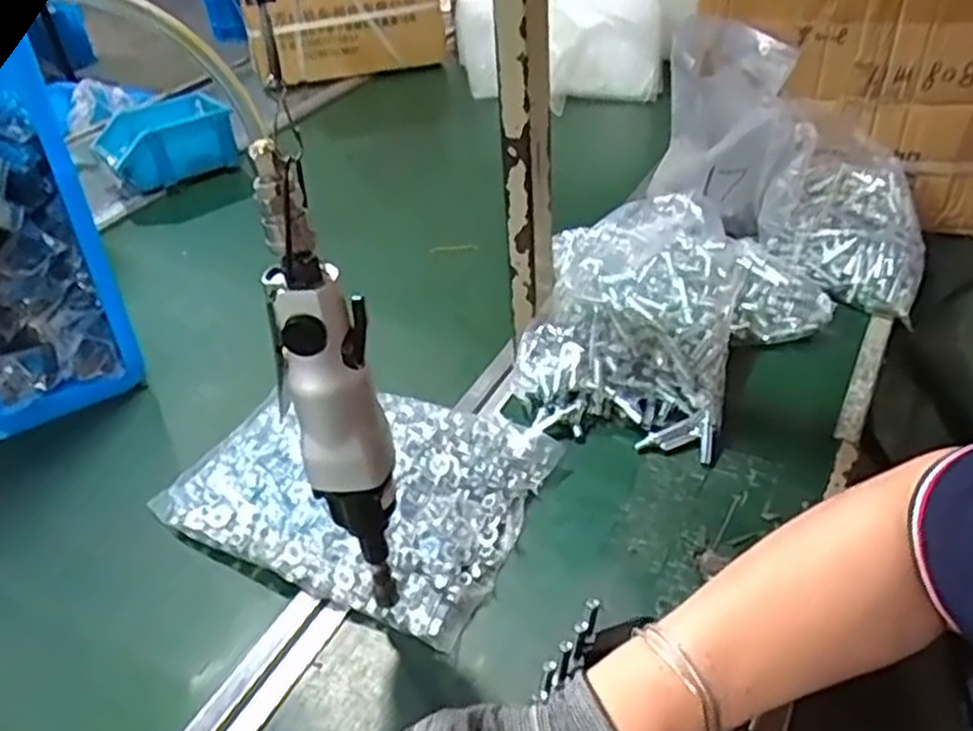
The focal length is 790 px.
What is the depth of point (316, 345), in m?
0.420
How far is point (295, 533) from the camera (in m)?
0.606
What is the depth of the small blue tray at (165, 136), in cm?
114.4
